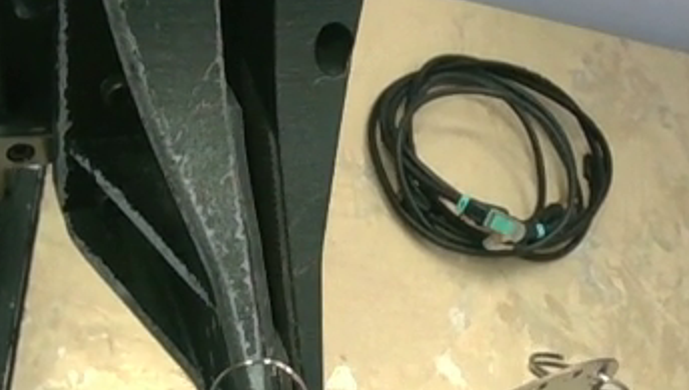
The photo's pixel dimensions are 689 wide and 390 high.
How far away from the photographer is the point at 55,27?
0.539 ft

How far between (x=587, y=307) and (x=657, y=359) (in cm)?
5.9

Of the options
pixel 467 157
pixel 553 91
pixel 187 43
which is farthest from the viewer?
pixel 553 91

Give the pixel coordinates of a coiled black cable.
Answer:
(481, 159)

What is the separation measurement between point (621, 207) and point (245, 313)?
1.773 ft

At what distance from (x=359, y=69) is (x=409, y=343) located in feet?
0.704

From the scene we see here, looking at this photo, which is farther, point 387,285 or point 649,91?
point 649,91

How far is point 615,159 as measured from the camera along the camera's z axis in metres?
0.671

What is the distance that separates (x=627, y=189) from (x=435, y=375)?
0.238 meters

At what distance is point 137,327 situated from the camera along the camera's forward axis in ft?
1.578

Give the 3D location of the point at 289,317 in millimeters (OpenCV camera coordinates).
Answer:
(-10, 22, 158)

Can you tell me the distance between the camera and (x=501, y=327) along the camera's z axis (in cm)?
55.3

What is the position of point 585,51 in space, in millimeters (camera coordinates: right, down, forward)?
(199, -118, 730)

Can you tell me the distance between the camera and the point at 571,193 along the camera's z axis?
1.966ft

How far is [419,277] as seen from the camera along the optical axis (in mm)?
555

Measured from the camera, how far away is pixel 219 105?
0.492 feet

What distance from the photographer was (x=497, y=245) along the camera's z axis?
550mm

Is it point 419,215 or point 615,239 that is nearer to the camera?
point 419,215
